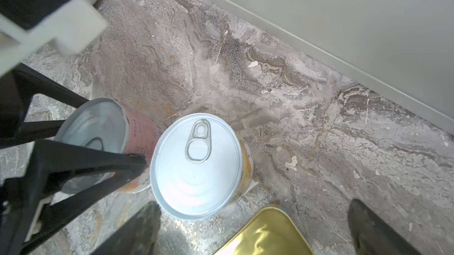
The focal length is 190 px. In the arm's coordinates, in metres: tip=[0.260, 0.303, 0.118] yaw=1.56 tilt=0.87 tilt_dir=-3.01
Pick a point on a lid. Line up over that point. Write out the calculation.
Lid: at (197, 157)
Going straight down, the gripper lands at: (267, 197)
Error right in the image ≈ -0.049 m
Error up in the image ≈ 0.029 m
Image right, in the arm's axes = (cos(yaw), sin(yaw)) = (cos(1.56), sin(1.56)) = (0.011, 1.000)
Image up, in the arm's axes = (-sin(yaw), cos(yaw)) = (-1.000, 0.011)
Move = error right · image right + error up · image up = -0.049 · (0.011, 1.000) + 0.029 · (-1.000, 0.011) = (-0.030, -0.049) m
Goal = tip + move = (0.260, 0.303) + (-0.030, -0.049) = (0.230, 0.254) m
Distance to move = √((-0.030)² + (-0.049)²) = 0.057 m
Already lined up (within 0.02 m)? 0.057 ≥ 0.02, so no
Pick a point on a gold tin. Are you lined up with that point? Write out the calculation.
Gold tin: at (268, 250)
Going straight down, the gripper lands at: (267, 197)
Error right in the image ≈ 0.003 m
Error up in the image ≈ -0.029 m
Image right, in the arm's axes = (cos(yaw), sin(yaw)) = (cos(1.56), sin(1.56)) = (0.011, 1.000)
Image up, in the arm's axes = (-sin(yaw), cos(yaw)) = (-1.000, 0.011)
Move = error right · image right + error up · image up = 0.003 · (0.011, 1.000) + (-0.029) · (-1.000, 0.011) = (0.029, 0.003) m
Goal = tip + move = (0.260, 0.303) + (0.029, 0.003) = (0.289, 0.306) m
Distance to move = √(0.029² + 0.003²) = 0.029 m
Lined up (within 0.02 m)? 0.029 ≥ 0.02, so no
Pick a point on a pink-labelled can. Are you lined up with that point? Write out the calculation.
Pink-labelled can: at (105, 126)
Going straight down, the gripper lands at: (267, 197)
Error right in the image ≈ -0.131 m
Error up in the image ≈ 0.055 m
Image right, in the arm's axes = (cos(yaw), sin(yaw)) = (cos(1.56), sin(1.56)) = (0.011, 1.000)
Image up, in the arm's axes = (-sin(yaw), cos(yaw)) = (-1.000, 0.011)
Move = error right · image right + error up · image up = -0.131 · (0.011, 1.000) + 0.055 · (-1.000, 0.011) = (-0.056, -0.130) m
Goal = tip + move = (0.260, 0.303) + (-0.056, -0.130) = (0.204, 0.173) m
Distance to move = √((-0.056)² + (-0.130)²) = 0.142 m
Lined up (within 0.02 m)? 0.142 ≥ 0.02, so no
